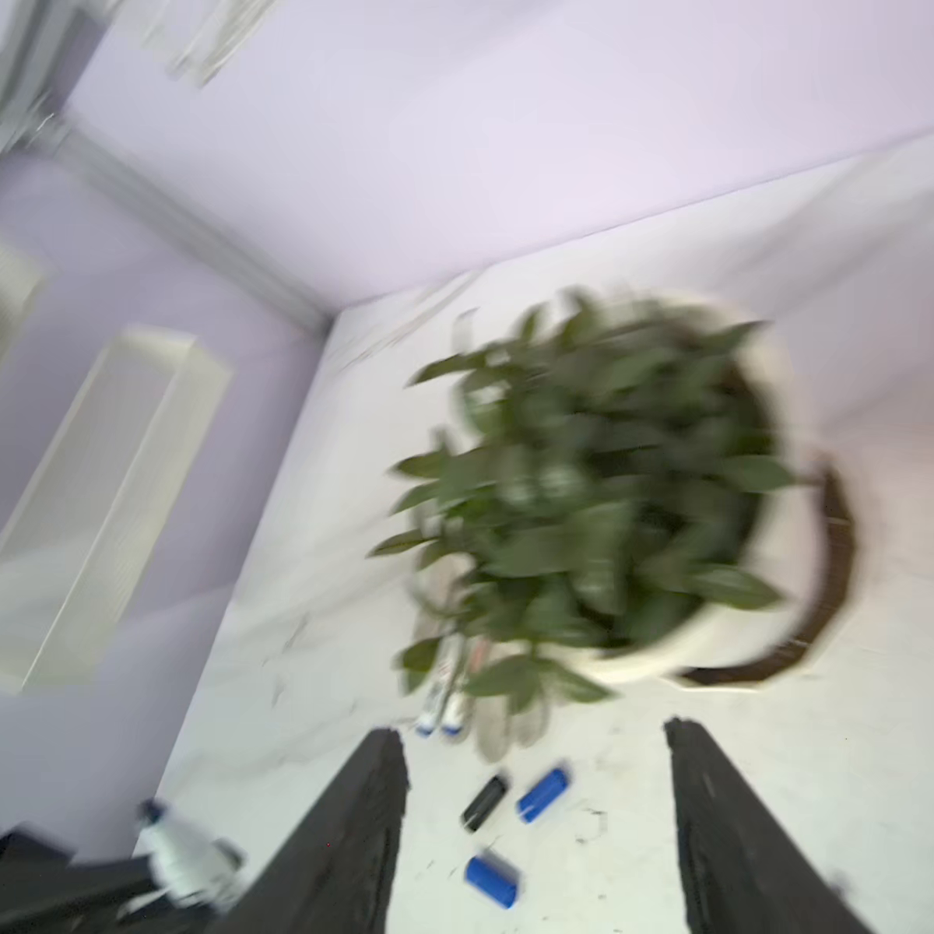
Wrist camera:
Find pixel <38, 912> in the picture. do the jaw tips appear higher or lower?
higher

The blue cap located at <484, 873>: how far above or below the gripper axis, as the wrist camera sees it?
281 millimetres down

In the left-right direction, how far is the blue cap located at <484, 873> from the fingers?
26 millimetres to the left

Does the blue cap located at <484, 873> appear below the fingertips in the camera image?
yes

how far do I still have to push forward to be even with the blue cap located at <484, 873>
121 millimetres

